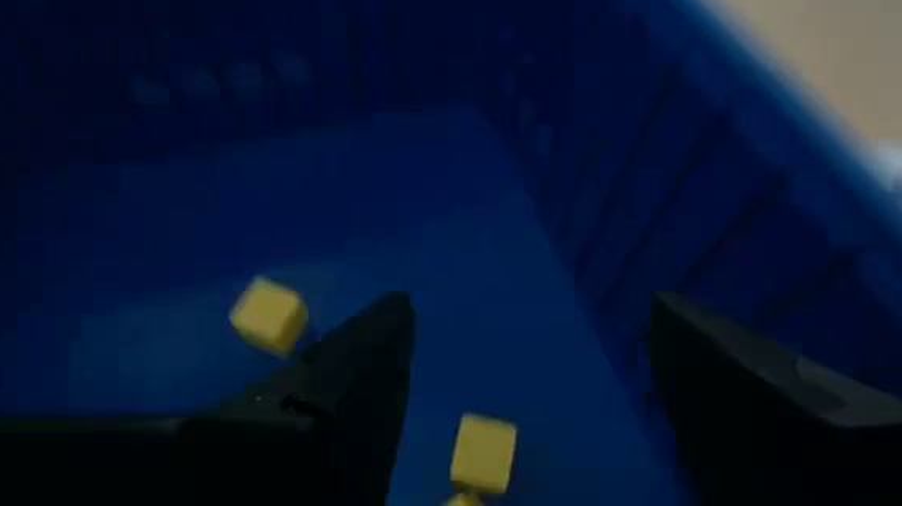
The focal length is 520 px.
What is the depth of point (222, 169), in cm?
39.3
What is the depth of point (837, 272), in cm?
16.1
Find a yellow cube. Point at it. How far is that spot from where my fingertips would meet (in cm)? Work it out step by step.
Where the fingertips would meet: at (529, 310), depth ≈ 10.9 cm
Yellow cube: at (271, 310), depth ≈ 30.5 cm
Ahead = object depth - fingertip depth = 30.5 - 10.9 = 19.6 cm
Right of the fingertips ≈ -13.4 cm
Down from the fingertips ≈ 3.4 cm
Total distance = √(ahead² + right² + down²) = √(19.6² + (-13.4)² + 3.4²) = 24.0 cm
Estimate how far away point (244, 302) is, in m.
0.306
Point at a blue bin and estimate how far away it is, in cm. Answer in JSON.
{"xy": [464, 120], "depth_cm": 44.4}
